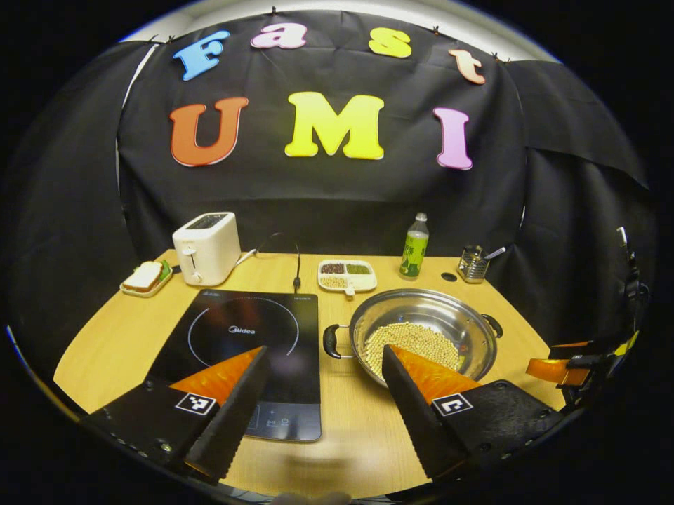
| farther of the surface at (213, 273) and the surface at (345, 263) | the surface at (345, 263) |
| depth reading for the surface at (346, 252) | 0.841 m |
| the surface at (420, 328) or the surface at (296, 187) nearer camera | the surface at (420, 328) |
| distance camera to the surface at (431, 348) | 0.351 m |
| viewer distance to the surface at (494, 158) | 0.692 m |
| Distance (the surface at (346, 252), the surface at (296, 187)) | 0.326 m |
